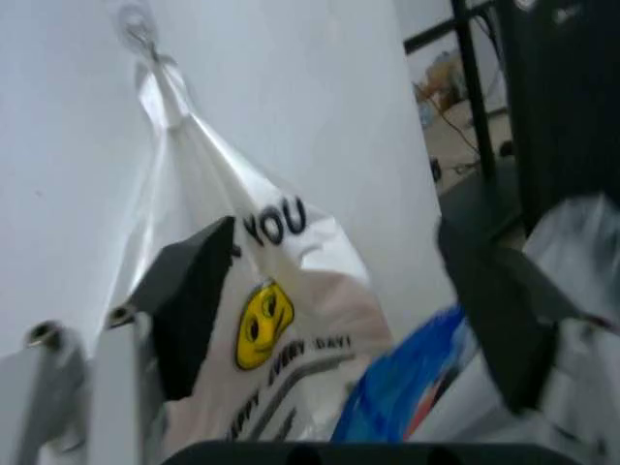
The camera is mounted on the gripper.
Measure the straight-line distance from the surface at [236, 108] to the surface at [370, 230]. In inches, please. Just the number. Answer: 10.9
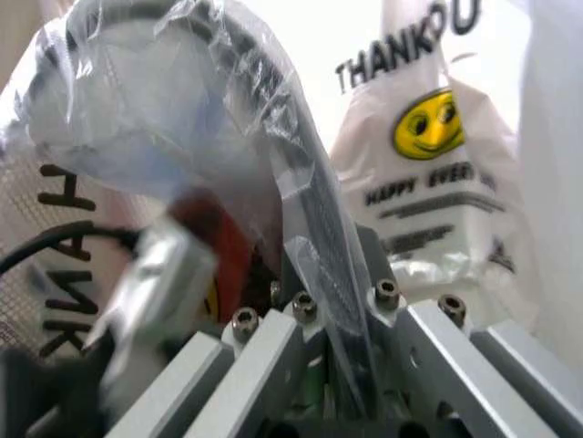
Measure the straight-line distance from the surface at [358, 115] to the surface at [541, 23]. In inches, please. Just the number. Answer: 8.1
